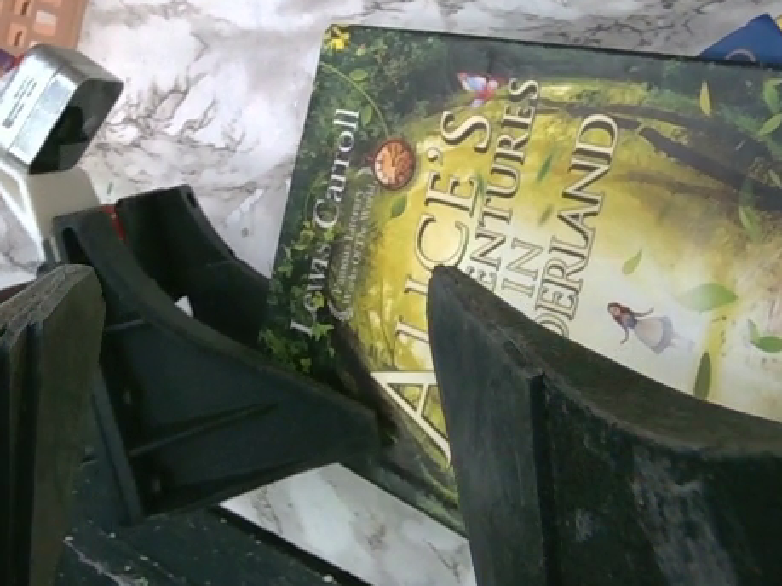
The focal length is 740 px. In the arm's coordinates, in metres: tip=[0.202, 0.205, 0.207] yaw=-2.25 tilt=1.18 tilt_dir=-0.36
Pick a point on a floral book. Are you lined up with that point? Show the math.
Floral book: at (731, 218)
Going straight down, the gripper lands at: (568, 310)
Offset right in the image ≈ 0.072 m
Offset up in the image ≈ 0.017 m
Image right, in the arm's axes = (cos(yaw), sin(yaw)) = (cos(-2.25), sin(-2.25)) = (-0.628, -0.778)
Image up, in the arm's axes = (-sin(yaw), cos(yaw)) = (0.778, -0.628)
Move = offset right × image right + offset up × image up = 0.072 × (-0.628, -0.778) + 0.017 × (0.778, -0.628) = (-0.032, -0.067) m
Target = tip + move = (0.202, 0.205) + (-0.032, -0.067) = (0.170, 0.138) m
Distance to move = √((-0.032)² + (-0.067)²) = 0.074 m
Lined up (within 0.02 m)? 0.074 ≥ 0.02, so no
